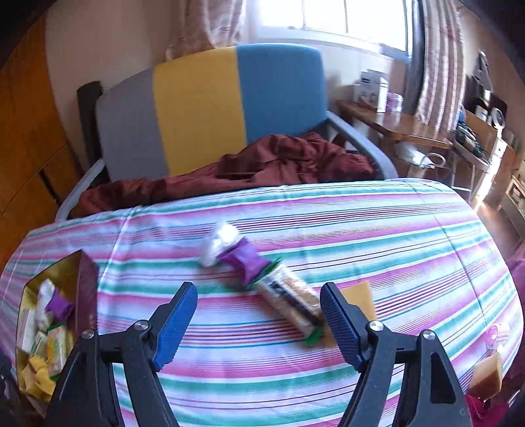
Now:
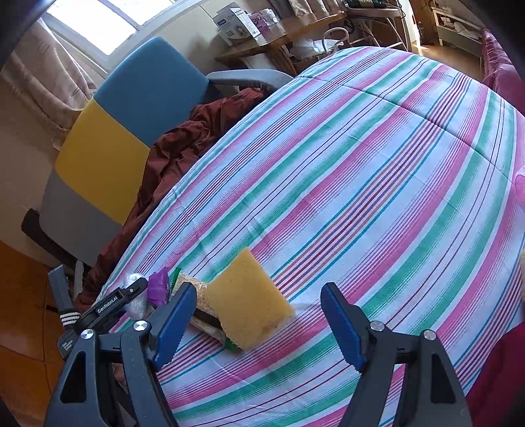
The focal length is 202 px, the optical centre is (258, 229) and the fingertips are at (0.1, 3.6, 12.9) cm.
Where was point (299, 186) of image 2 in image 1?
[389, 262]
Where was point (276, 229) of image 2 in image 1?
[366, 278]
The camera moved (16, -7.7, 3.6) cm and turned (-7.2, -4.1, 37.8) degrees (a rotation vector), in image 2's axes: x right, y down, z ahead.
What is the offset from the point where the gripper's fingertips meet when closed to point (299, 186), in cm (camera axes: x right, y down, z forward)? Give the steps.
Match in image 1: (389, 262)
Lens distortion: too large to triangulate
Depth ≈ 21.5 cm
Right of the camera ≈ 4.5 cm
Down from the camera ≈ -4.7 cm
From the fingertips = (right, down, depth) − fingertips = (4.5, -4.7, 21.5) − (0.1, 3.6, 12.9) = (4.4, -8.3, 8.6) cm
Between the fingers? no
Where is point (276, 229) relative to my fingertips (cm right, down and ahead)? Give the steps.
Match in image 1: (366, 278)
Lens distortion: too large to triangulate
Depth ≈ 21.0 cm
Right of the camera = (x − centre x) × depth ÷ focal length = (276 − 258) × 21.0 ÷ 202 = 1.9 cm
Down from the camera = (y − centre y) × depth ÷ focal length = (229 − 229) × 21.0 ÷ 202 = 0.0 cm
From the fingertips = (right, down, depth) − fingertips = (1.9, 0.0, 21.0) − (0.1, 3.6, 12.9) = (1.8, -3.6, 8.1) cm
Between the fingers? no
